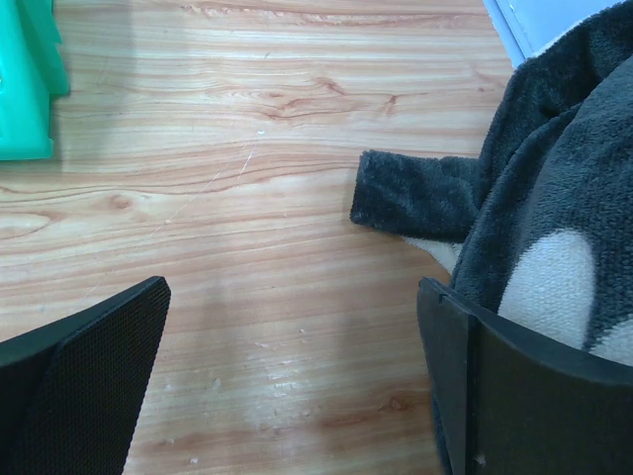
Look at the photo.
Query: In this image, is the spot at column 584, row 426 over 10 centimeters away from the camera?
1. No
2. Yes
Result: 1
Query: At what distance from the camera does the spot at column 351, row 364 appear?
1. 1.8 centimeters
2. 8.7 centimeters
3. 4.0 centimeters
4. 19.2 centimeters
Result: 4
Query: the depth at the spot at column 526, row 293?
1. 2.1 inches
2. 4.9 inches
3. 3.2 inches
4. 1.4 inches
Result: 2
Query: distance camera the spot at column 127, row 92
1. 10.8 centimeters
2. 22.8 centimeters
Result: 2
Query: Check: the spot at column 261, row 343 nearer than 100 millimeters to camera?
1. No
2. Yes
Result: 1
